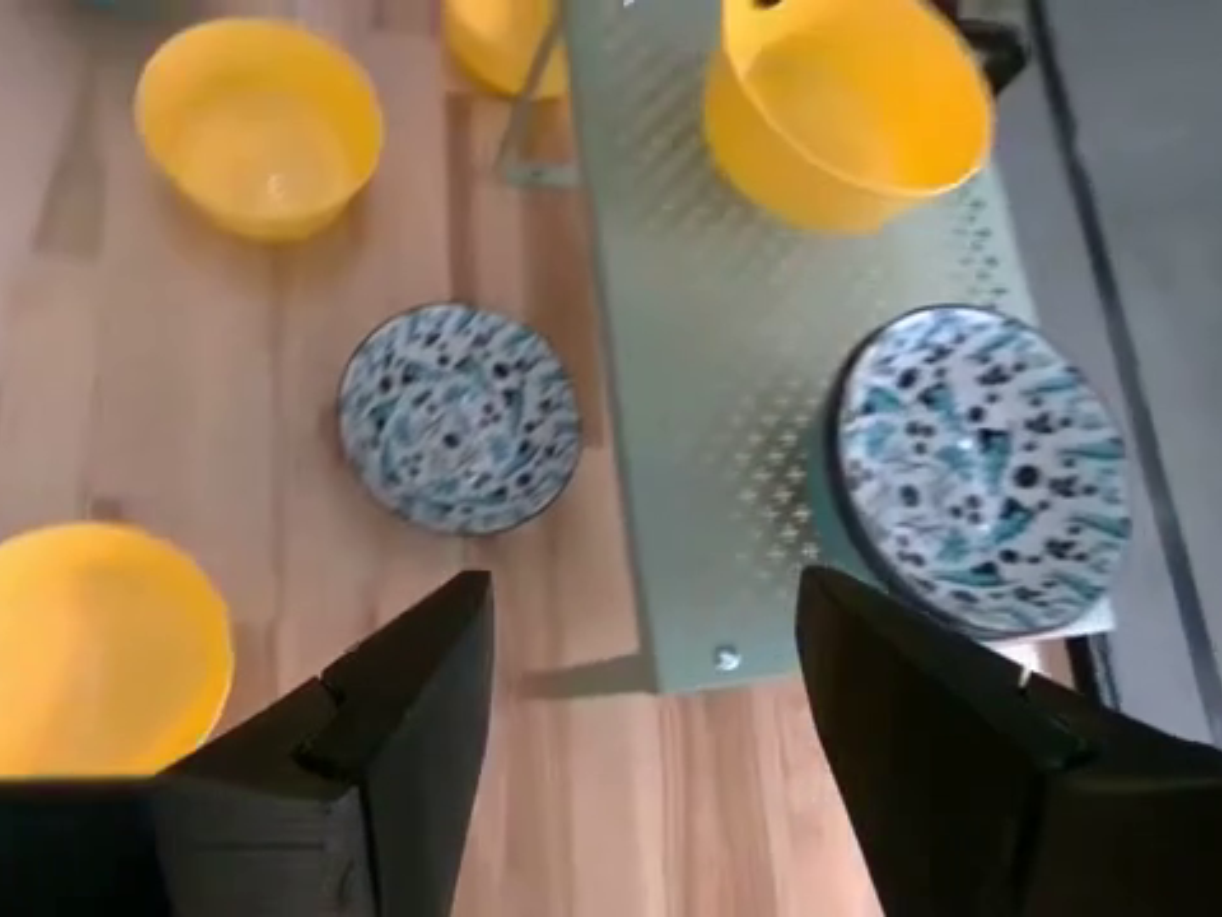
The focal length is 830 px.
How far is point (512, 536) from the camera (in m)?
0.455
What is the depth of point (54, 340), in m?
0.405
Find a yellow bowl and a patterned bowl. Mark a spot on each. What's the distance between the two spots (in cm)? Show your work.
Yellow bowl: at (67, 661), depth ≈ 36.8 cm
Patterned bowl: at (456, 411), depth ≈ 45.0 cm
Offset across the image ≈ 20.2 cm
Depth offset = 45.0 − 36.8 = 8.2 cm
Straight-line distance = √(offset across the image² + depth offset²) = √(20.2² + 8.2²) = 21.8 cm
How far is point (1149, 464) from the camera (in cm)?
177.7
